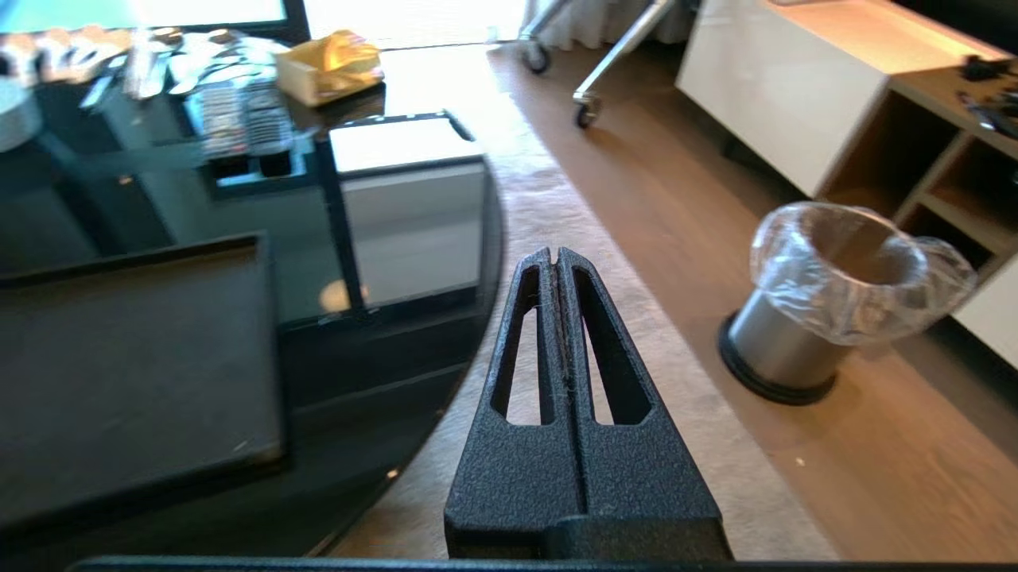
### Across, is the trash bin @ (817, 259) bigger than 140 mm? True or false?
True

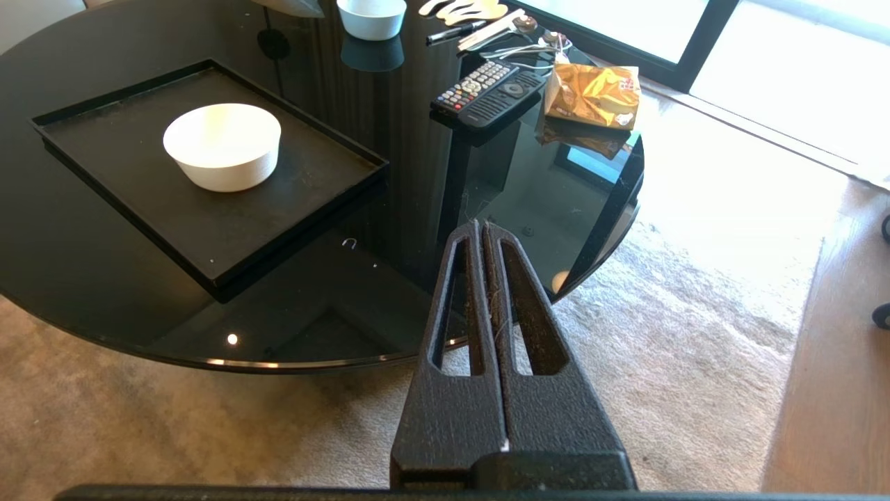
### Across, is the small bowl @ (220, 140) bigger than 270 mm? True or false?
False

